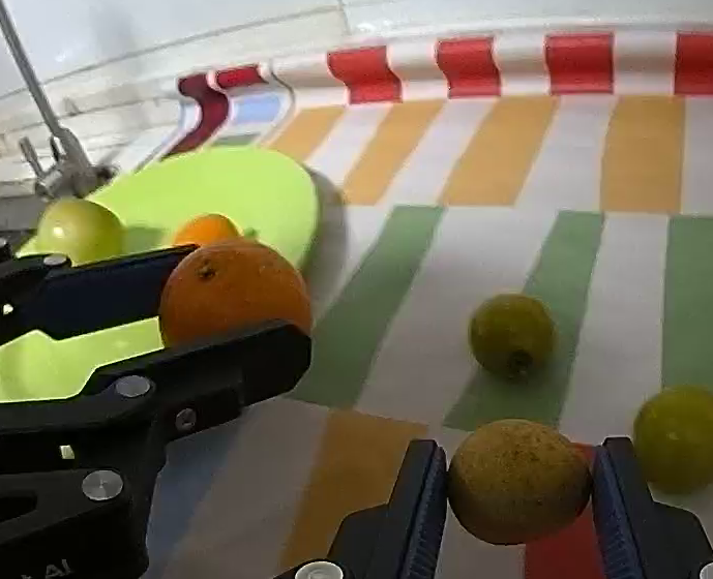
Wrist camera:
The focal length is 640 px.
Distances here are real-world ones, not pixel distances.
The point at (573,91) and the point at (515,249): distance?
roughly 5.4 in
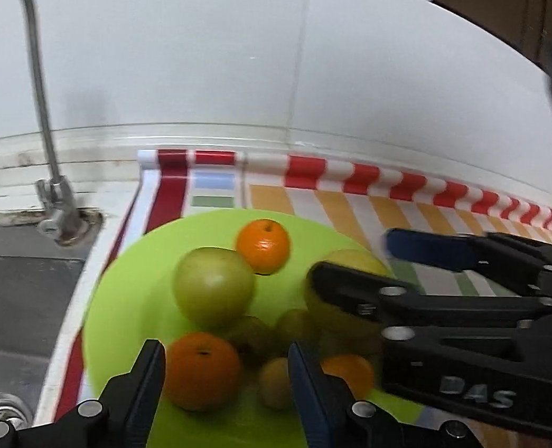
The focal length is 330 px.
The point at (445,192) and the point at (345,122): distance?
roughly 6.4 in
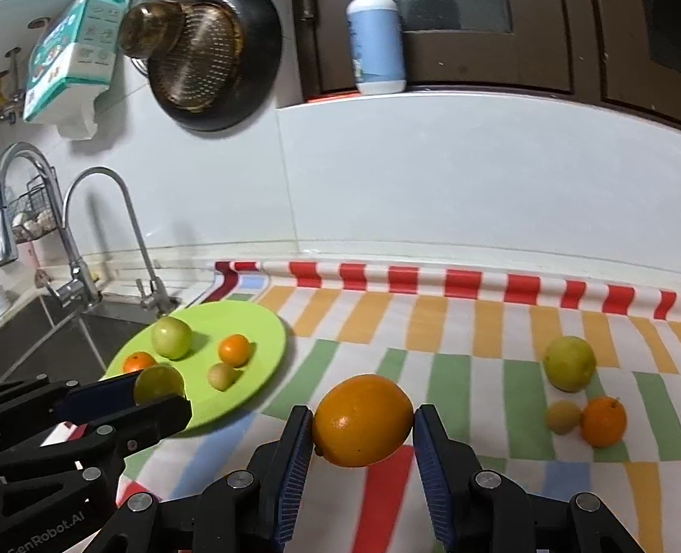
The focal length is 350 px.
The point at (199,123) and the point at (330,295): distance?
roughly 12.1 in
